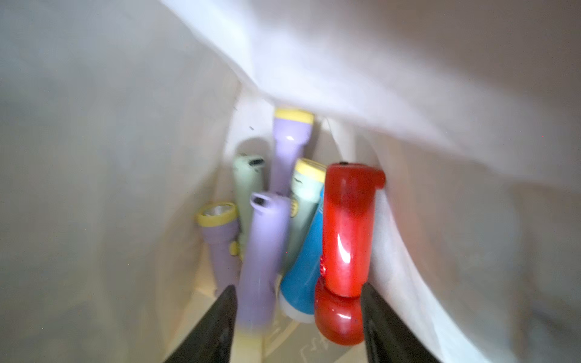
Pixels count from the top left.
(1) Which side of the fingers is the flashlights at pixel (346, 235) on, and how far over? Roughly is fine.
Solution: Right: 3 centimetres
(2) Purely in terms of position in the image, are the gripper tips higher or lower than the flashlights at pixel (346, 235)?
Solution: Lower
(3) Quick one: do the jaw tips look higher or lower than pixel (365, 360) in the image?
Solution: Higher
